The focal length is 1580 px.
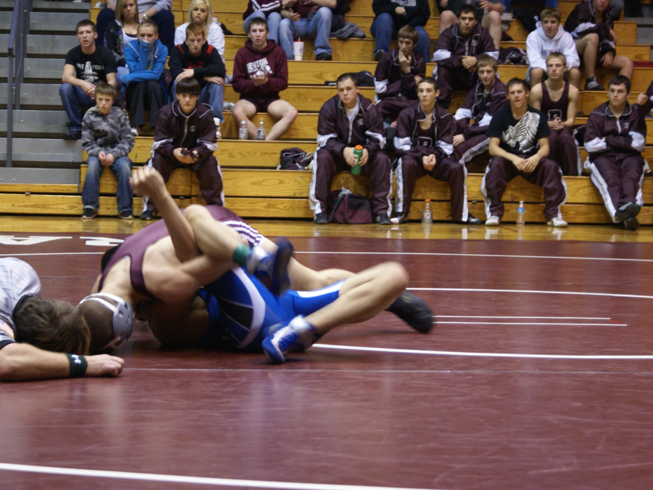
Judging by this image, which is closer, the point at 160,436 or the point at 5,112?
the point at 160,436

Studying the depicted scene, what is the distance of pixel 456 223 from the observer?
614 inches

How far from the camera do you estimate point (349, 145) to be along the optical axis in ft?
50.9

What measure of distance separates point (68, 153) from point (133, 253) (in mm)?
11478

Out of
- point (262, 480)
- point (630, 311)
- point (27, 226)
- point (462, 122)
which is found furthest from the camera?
point (462, 122)

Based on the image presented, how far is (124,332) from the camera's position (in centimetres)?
519

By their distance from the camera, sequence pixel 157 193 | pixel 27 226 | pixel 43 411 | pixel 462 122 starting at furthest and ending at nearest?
pixel 462 122 > pixel 27 226 > pixel 157 193 > pixel 43 411

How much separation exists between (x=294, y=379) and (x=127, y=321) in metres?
0.63

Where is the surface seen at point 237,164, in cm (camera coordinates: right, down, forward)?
(-92, -84, 1624)

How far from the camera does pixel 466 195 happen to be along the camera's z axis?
51.3 ft

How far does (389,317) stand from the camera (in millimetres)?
6987

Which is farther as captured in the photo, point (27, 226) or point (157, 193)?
point (27, 226)

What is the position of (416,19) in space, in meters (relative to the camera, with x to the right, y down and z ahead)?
(1.04, -2.62, 18.35)

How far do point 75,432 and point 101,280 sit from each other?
170 centimetres

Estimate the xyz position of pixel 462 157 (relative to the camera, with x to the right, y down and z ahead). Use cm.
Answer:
(137, -89, 1596)

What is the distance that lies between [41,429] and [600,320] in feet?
11.1

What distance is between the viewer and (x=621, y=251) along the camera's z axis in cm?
1132

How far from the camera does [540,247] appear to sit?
1163cm

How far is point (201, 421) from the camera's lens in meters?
4.03

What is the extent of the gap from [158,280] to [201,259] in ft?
0.53

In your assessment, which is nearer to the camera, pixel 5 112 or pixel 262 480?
pixel 262 480

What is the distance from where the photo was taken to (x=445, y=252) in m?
10.8

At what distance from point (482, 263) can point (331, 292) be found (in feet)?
13.8
